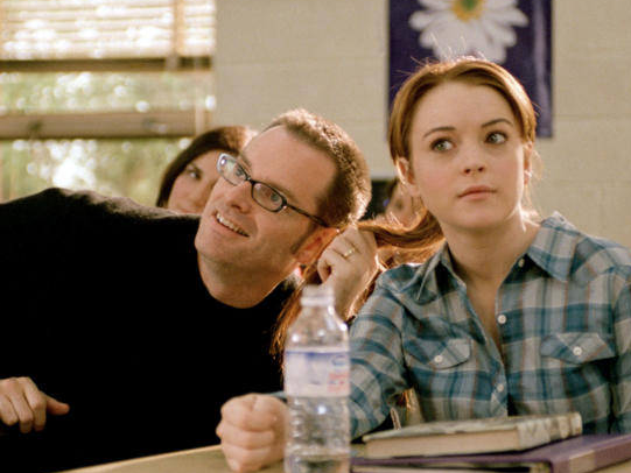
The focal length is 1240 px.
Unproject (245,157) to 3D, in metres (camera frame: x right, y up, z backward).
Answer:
(-0.12, 0.13, -2.07)

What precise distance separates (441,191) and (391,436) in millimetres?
472

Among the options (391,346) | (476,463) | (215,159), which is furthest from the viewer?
(215,159)

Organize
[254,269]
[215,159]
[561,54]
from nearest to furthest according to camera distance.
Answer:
[254,269]
[215,159]
[561,54]

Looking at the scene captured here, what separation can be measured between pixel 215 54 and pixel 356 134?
718 millimetres

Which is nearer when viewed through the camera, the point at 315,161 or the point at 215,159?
the point at 315,161

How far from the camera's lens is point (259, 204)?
2031 millimetres

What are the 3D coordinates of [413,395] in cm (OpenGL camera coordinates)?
(14, -22, -174)

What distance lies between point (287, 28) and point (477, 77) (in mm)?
3373

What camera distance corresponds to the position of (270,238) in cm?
202

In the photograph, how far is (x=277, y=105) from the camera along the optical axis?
16.7 feet

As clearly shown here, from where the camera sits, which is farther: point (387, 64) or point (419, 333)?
point (387, 64)

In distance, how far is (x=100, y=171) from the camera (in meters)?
5.47

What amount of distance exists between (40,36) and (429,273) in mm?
4140

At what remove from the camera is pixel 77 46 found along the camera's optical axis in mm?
5472

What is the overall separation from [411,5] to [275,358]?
10.2 feet

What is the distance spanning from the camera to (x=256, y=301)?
2.05 meters

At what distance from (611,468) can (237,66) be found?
3.90 metres

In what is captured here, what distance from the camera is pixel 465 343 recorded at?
1700 mm

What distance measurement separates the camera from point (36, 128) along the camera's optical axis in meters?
5.53

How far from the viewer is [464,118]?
175cm

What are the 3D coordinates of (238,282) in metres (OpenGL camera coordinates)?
(-0.13, -0.07, -2.02)

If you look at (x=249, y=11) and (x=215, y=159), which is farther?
(x=249, y=11)
